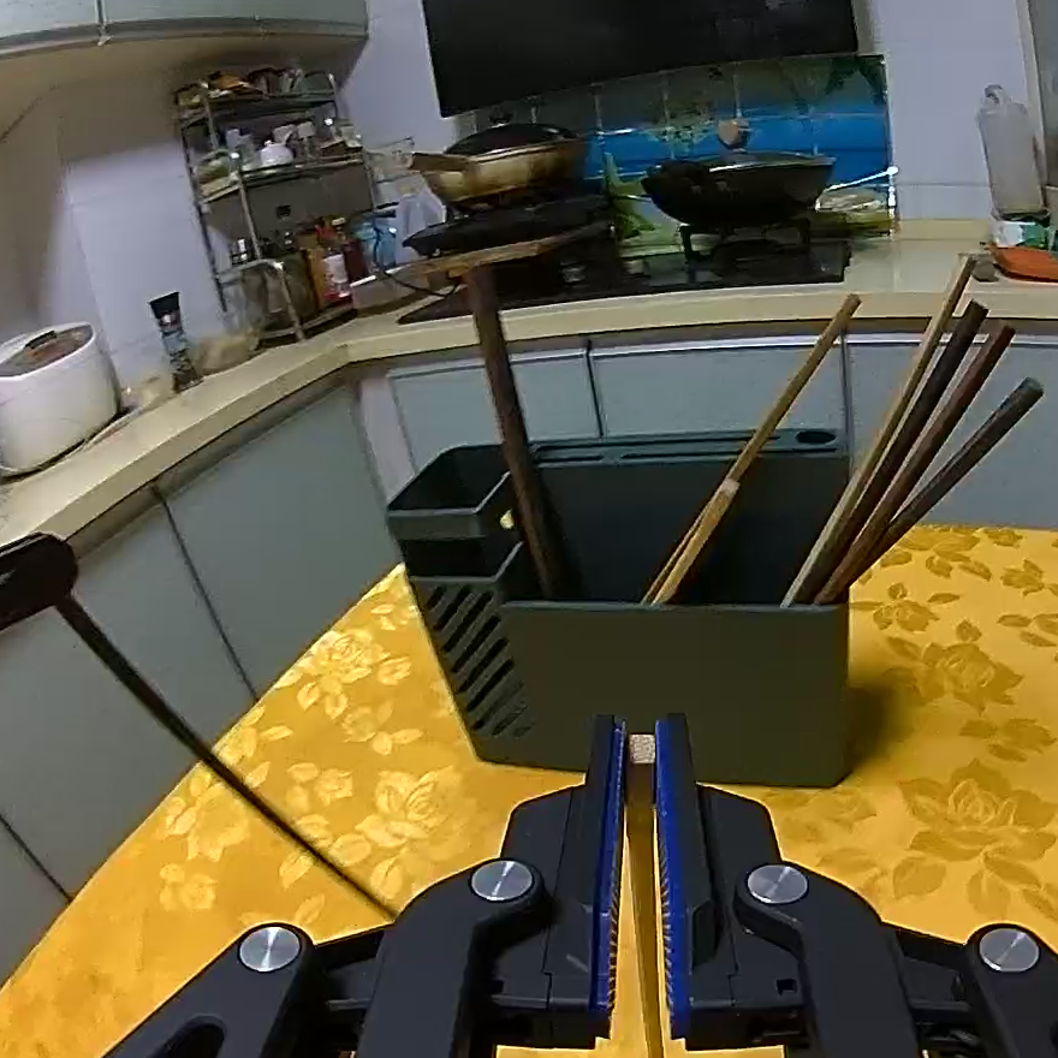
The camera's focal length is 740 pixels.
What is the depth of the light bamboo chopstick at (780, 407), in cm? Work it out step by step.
Actual size ~ 15.4 cm
Opposite edges: (654, 604), (853, 295)
Size in pixels = sqrt((853 - 654)**2 + (604 - 295)**2) = 368 px
Depth = focal length * actual size / size in pixels = 740 * 15.4 / 368 = 31.0 cm
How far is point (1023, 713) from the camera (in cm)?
37.2
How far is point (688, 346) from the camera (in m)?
1.00
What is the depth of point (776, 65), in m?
1.20
